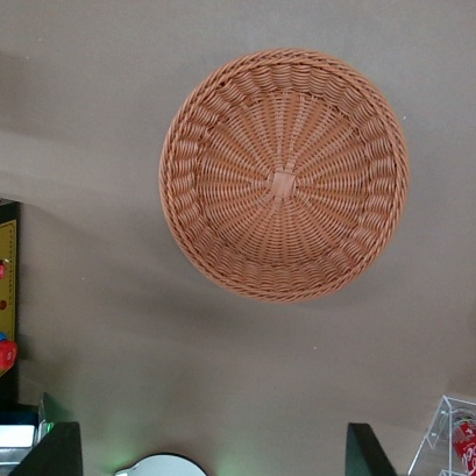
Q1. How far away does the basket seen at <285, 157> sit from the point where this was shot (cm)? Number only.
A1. 56.7

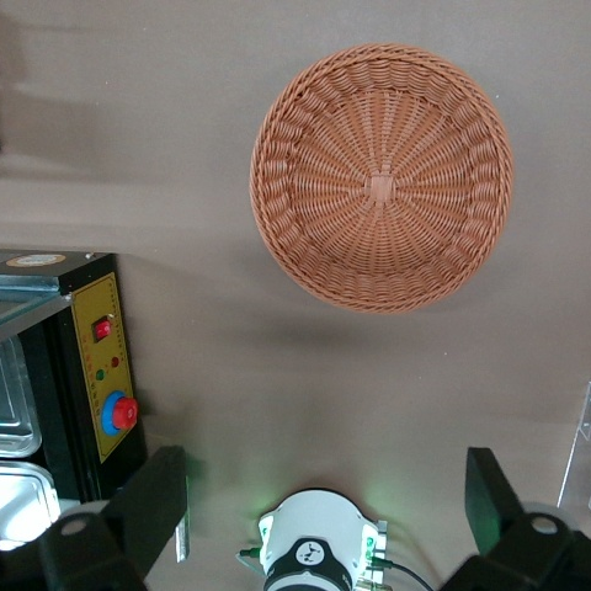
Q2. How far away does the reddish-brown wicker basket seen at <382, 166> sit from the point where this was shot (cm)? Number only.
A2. 56.9

